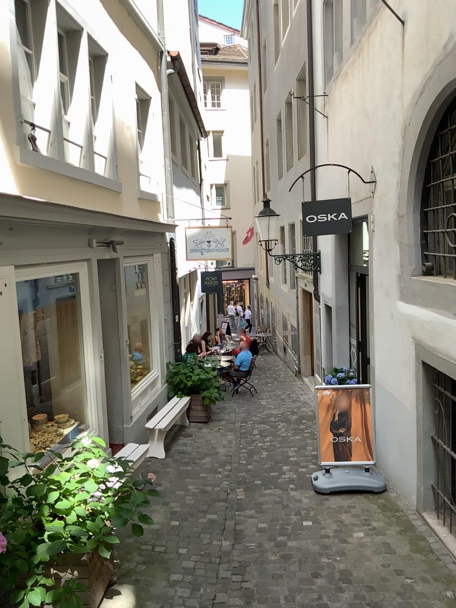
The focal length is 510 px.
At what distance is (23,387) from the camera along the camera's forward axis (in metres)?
4.13

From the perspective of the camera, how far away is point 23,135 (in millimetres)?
4207

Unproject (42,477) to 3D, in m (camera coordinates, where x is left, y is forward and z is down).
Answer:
(1.26, 3.42, 1.18)

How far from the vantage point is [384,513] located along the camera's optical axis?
16.0 ft

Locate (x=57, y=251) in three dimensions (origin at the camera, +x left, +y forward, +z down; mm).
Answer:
(1605, 4727, -471)

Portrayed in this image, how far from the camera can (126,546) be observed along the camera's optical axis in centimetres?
434

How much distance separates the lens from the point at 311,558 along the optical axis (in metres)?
4.17

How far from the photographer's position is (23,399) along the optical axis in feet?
13.4

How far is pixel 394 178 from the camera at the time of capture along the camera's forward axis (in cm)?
474

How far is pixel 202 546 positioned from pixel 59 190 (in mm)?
3459

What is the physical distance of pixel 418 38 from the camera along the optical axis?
159 inches

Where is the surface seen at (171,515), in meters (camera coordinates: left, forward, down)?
(0.57, 4.97, 2.09)

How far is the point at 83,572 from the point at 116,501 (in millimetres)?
510

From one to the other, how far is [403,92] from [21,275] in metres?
3.58

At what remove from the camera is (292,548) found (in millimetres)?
4328
